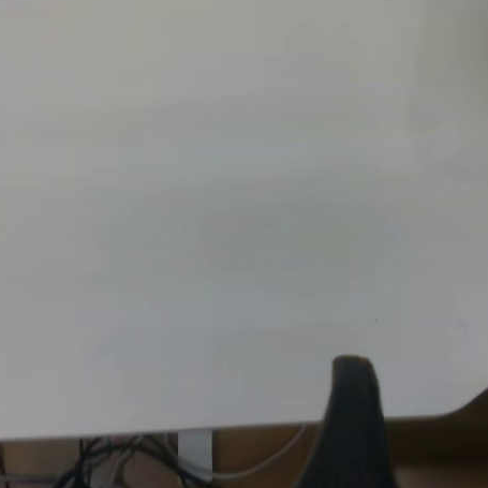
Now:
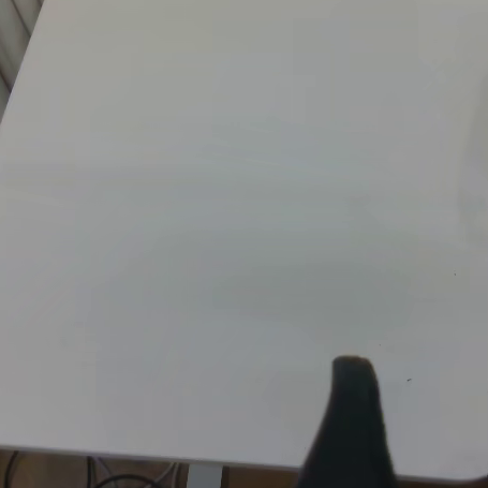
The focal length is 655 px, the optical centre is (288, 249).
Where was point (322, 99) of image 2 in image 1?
[257, 37]
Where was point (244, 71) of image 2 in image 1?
[169, 15]
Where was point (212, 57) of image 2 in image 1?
[134, 2]
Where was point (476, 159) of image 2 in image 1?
[424, 84]
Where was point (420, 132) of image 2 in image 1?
[364, 62]
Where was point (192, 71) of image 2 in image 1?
[114, 21]
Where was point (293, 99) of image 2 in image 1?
[226, 40]
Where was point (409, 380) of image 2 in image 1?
[377, 323]
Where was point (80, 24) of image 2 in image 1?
out of view
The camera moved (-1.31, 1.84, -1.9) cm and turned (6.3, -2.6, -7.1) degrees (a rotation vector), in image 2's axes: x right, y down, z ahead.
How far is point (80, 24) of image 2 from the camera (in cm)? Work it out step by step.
In image 1: out of view, so can't triangulate
Depth by eye ≈ 64.4 cm
